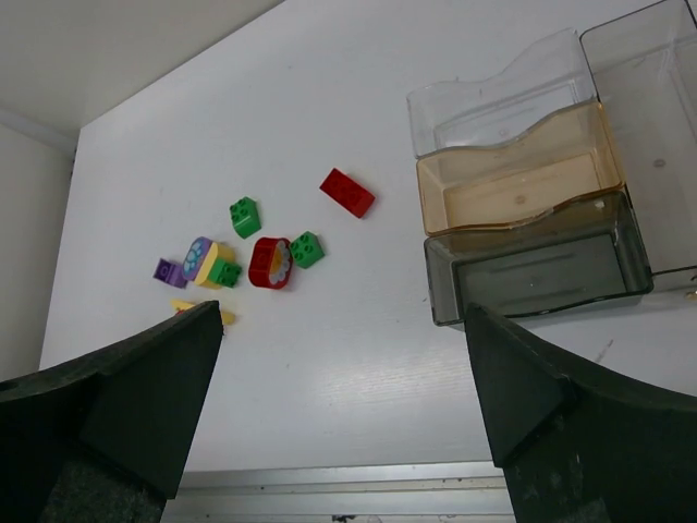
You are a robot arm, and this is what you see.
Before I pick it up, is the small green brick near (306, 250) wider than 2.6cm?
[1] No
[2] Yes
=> 2
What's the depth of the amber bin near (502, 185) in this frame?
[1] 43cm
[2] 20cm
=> 1
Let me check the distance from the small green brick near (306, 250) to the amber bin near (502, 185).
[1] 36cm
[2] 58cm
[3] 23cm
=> 3
